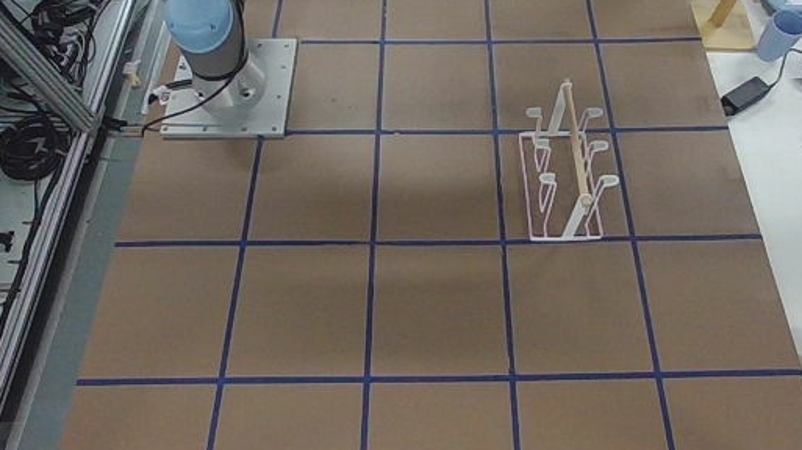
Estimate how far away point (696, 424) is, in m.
0.908
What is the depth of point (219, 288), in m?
1.025
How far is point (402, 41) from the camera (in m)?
1.306
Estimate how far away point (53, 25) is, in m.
2.133
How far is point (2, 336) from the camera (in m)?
1.625
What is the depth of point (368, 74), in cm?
125.6
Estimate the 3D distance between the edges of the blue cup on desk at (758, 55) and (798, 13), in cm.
12.1
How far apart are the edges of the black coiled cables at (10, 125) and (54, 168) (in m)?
0.240
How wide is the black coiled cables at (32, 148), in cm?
22.9
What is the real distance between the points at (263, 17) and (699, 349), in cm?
113.0
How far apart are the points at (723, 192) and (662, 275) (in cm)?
22.3
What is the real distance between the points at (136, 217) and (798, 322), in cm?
125.1
